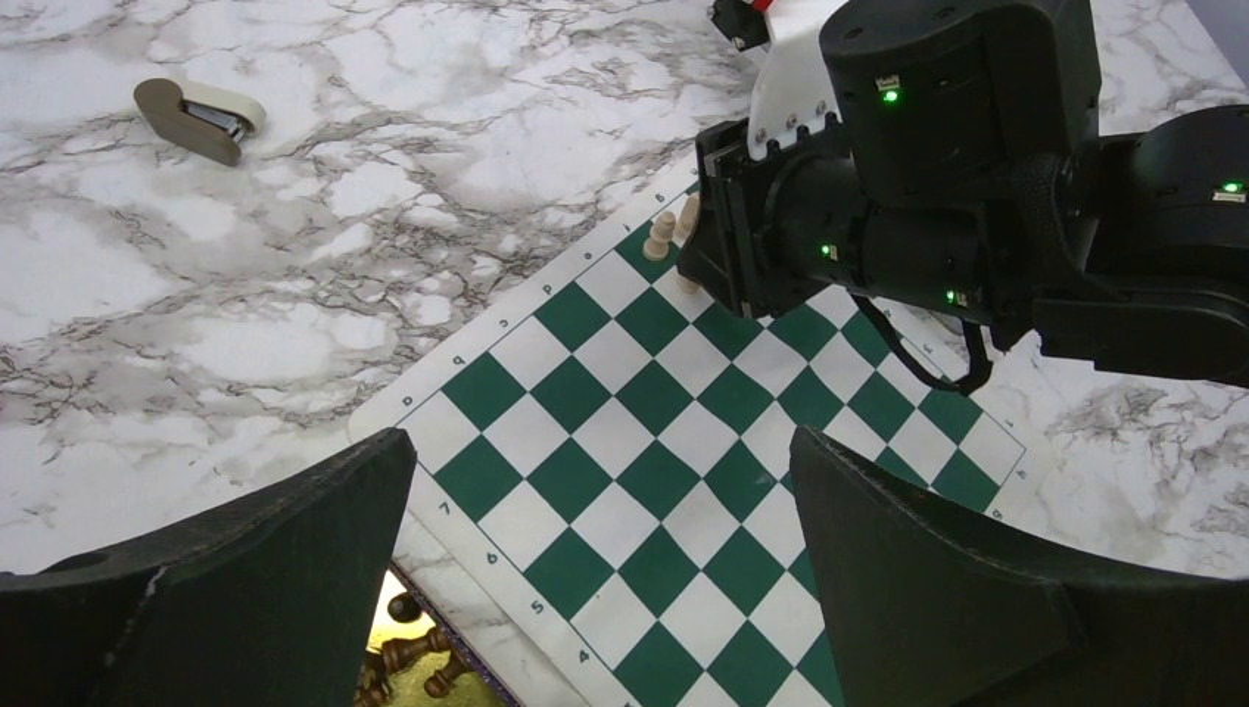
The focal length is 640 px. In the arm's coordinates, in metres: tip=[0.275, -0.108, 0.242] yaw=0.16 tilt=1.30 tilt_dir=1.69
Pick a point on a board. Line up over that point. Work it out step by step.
Board: at (600, 411)
Spot straight below the gripper: (546, 562)
Error right in the image ~ 0.027 m
Error up in the image ~ 0.089 m
Image right, in the arm's axes = (cos(yaw), sin(yaw)) = (cos(0.16), sin(0.16)) = (0.987, 0.159)
Image up, in the arm's axes = (-sin(yaw), cos(yaw)) = (-0.159, 0.987)
Move = error right * image right + error up * image up = 0.027 * (0.987, 0.159) + 0.089 * (-0.159, 0.987) = (0.012, 0.092) m
Target = tip + move = (0.275, -0.108) + (0.012, 0.092) = (0.287, -0.016) m
Length of the move = sqrt(0.012**2 + 0.092**2) = 0.093 m
Lined up to begin with (within 0.02 m)? 0.093 >= 0.02, so no
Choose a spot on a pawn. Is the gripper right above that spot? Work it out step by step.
Pawn: at (657, 243)
Spot straight below the gripper: (546, 562)
Error right in the image ~ 0.063 m
Error up in the image ~ 0.206 m
Image right, in the arm's axes = (cos(yaw), sin(yaw)) = (cos(0.16), sin(0.16)) = (0.987, 0.159)
Image up, in the arm's axes = (-sin(yaw), cos(yaw)) = (-0.159, 0.987)
Move = error right * image right + error up * image up = 0.063 * (0.987, 0.159) + 0.206 * (-0.159, 0.987) = (0.029, 0.213) m
Target = tip + move = (0.275, -0.108) + (0.029, 0.213) = (0.304, 0.105) m
Length of the move = sqrt(0.029**2 + 0.213**2) = 0.215 m
Lined up (within 0.02 m)? 0.215 >= 0.02, so no
